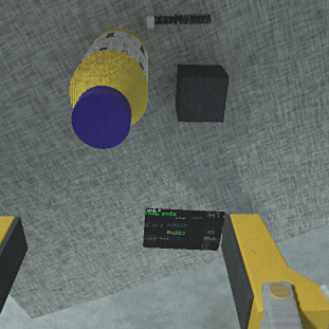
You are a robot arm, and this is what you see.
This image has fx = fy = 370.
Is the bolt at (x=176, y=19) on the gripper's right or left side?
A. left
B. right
B. right
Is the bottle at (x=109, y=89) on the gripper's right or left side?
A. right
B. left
B. left
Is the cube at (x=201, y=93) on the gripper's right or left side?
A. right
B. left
A. right
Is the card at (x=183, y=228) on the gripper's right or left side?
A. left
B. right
B. right
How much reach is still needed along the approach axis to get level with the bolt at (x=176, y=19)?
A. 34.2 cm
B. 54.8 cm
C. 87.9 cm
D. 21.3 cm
D. 21.3 cm
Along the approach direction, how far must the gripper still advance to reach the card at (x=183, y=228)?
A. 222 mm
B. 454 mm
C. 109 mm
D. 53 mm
A. 222 mm
